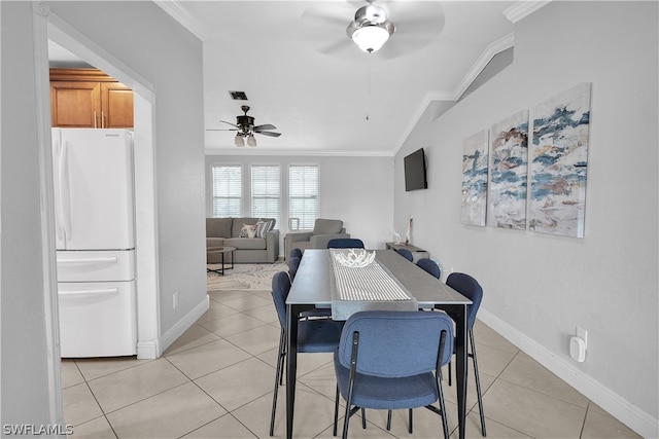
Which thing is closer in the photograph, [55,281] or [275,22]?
[55,281]

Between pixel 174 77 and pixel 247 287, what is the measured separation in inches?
112

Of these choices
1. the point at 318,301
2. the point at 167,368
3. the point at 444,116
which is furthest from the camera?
the point at 444,116

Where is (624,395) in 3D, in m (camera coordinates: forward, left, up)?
(1.71, -1.63, -0.97)

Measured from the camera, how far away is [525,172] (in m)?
2.42

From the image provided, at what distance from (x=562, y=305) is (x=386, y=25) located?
2450mm

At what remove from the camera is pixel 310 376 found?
217cm

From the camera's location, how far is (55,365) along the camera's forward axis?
1498 mm

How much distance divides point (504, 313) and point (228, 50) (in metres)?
3.76

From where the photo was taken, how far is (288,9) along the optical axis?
2576 millimetres

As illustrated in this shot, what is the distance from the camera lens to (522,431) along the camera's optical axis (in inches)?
64.7

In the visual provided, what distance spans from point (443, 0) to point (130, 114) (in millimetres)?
2689

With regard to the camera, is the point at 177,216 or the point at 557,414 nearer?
the point at 557,414

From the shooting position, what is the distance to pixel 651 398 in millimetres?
1568

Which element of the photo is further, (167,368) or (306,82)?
(306,82)

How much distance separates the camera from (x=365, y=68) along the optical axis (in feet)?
12.0

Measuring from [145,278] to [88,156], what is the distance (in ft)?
3.18

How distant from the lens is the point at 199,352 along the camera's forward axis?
8.20 ft

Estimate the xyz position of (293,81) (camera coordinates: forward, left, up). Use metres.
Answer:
(4.00, 0.46, 1.78)

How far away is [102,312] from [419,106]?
15.2 feet

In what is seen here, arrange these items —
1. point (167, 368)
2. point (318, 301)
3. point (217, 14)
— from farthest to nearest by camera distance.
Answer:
point (217, 14)
point (167, 368)
point (318, 301)

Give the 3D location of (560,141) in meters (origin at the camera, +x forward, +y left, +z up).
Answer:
(2.09, -1.56, 0.53)

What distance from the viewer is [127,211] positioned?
2281 mm
